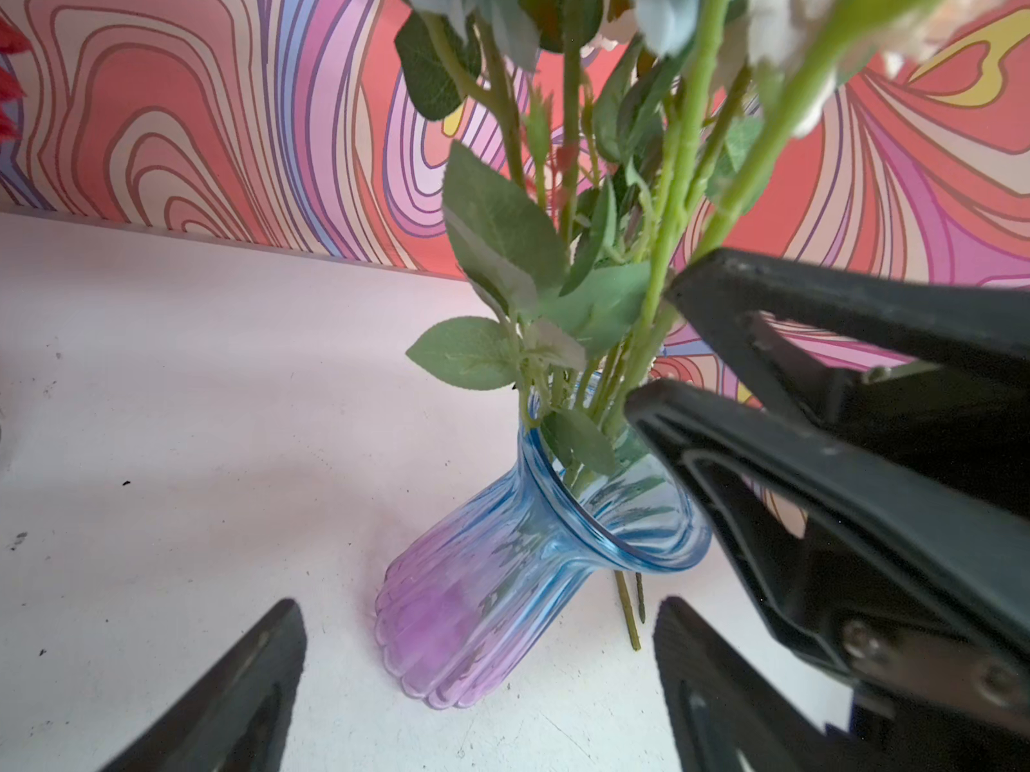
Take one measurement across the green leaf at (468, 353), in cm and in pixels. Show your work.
Physical size ≈ 3.7 cm
Opposite edges: (407, 353), (511, 353)
Size in the image = 511 - 407 = 104 px
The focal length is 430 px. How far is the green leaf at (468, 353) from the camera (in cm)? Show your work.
Depth = focal length · physical size / size in the image = 430 · 3.7 / 104 = 15.3 cm
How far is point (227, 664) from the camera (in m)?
0.07
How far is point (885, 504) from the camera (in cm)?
6.3
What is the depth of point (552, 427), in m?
0.16
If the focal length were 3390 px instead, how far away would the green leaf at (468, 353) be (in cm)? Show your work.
Depth = focal length · physical size / size in the image = 3390 · 3.7 / 104 = 120.6 cm
